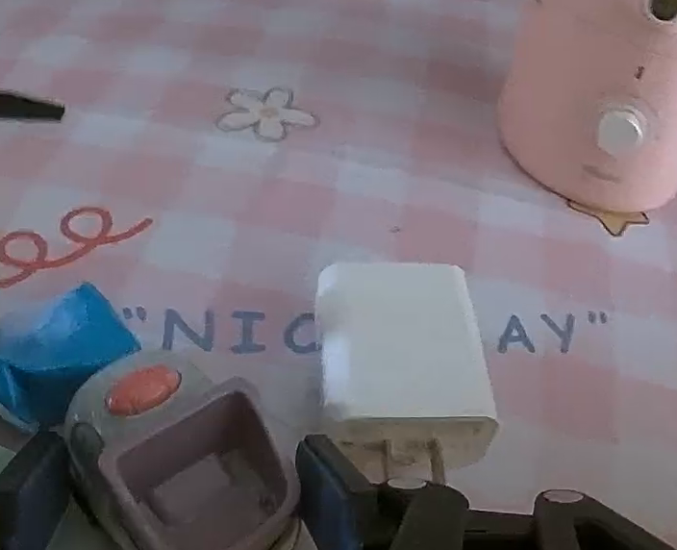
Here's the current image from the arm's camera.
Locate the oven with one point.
I can't tell, because I don't see any oven.
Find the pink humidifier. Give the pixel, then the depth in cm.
x=637, y=9, 20.9 cm
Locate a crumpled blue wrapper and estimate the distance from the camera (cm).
x=40, y=345, 17.2 cm
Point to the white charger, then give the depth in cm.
x=401, y=355, 18.3 cm
